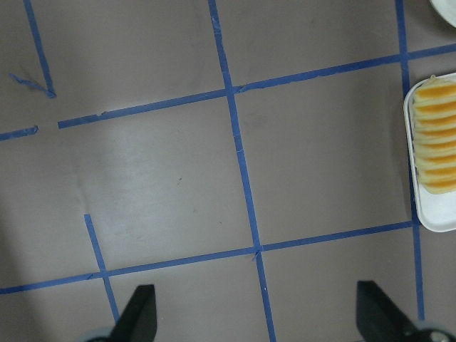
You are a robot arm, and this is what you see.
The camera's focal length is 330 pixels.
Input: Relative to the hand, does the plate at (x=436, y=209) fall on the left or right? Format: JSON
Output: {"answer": "right"}
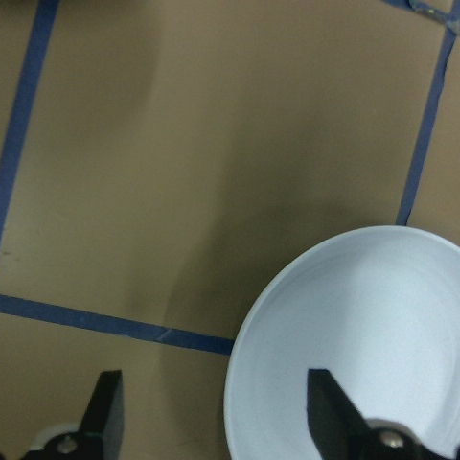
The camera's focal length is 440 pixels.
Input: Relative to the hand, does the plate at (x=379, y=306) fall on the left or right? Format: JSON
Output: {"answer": "right"}
